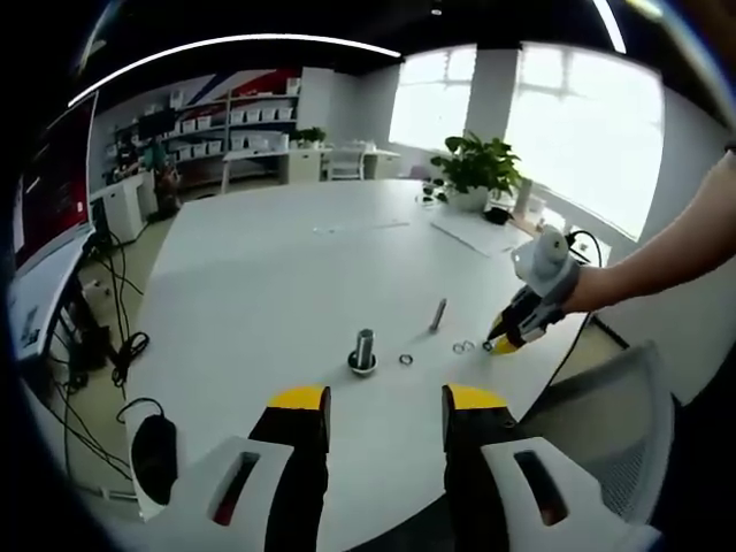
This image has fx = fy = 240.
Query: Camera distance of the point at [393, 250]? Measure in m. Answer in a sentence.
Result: In this image, the depth of the point at [393, 250] is roughly 0.586 meters.
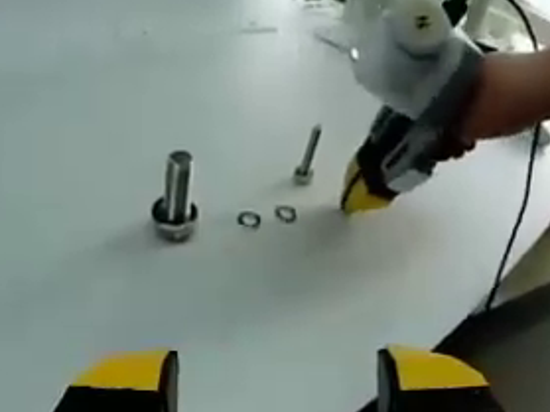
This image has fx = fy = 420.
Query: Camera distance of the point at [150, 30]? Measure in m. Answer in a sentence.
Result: In this image, the depth of the point at [150, 30] is roughly 0.613 meters.
